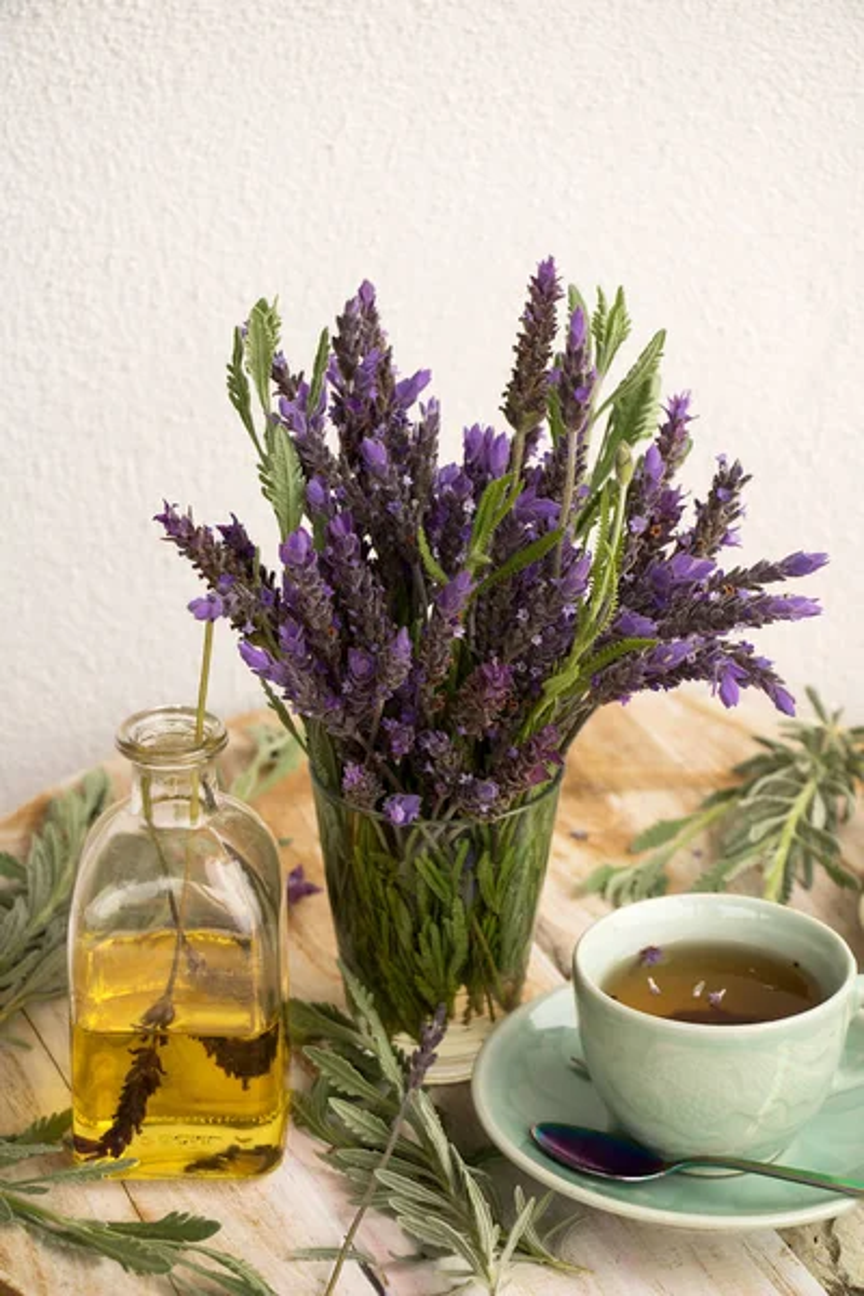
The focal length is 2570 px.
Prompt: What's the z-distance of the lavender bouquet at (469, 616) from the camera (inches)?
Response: I'd estimate 36.1 in.

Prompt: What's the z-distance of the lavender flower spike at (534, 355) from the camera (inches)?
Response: I'd estimate 34.7 in.

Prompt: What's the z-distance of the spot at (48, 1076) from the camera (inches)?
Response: I'd estimate 39.3 in.

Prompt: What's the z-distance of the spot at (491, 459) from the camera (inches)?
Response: I'd estimate 35.2 in.

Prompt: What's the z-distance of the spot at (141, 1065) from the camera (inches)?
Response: I'd estimate 36.7 in.

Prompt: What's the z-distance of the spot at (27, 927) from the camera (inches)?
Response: I'd estimate 42.1 in.

